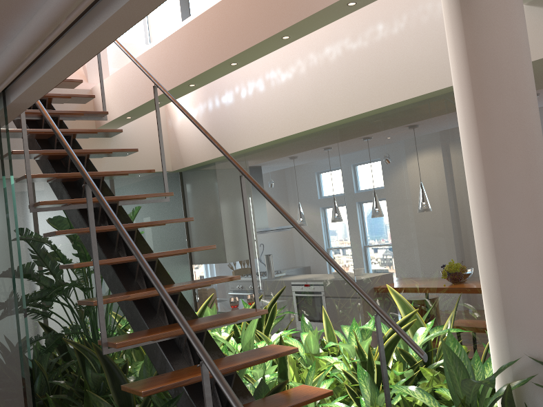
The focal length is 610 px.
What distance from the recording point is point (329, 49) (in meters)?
4.34

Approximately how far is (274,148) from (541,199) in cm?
294

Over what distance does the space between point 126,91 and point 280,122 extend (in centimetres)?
142

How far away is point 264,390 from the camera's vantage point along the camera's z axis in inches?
111

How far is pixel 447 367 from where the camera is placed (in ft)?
8.14

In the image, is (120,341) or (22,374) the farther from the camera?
(22,374)

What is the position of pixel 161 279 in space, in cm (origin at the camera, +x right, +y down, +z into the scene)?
(-56, 38, 312)

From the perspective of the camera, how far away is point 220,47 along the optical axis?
4066 millimetres

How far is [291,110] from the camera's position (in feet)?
15.5

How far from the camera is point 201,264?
20.5ft

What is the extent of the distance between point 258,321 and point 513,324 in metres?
2.20

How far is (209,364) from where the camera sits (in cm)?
187

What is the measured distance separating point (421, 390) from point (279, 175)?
2763 millimetres

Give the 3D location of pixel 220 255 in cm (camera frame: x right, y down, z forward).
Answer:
(-49, 51, 594)

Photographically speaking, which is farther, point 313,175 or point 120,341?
point 313,175

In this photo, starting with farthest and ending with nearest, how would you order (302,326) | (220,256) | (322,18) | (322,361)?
1. (220,256)
2. (302,326)
3. (322,361)
4. (322,18)

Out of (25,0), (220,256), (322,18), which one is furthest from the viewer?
(220,256)

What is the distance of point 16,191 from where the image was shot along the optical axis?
17.8 ft

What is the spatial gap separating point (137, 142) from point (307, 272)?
2307 mm

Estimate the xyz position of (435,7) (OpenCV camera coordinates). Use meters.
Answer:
(0.98, -1.16, 3.60)

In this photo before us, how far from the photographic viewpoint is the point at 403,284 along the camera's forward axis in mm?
4150

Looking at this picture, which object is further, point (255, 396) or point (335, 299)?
point (335, 299)

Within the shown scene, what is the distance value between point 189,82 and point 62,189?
1.36 meters
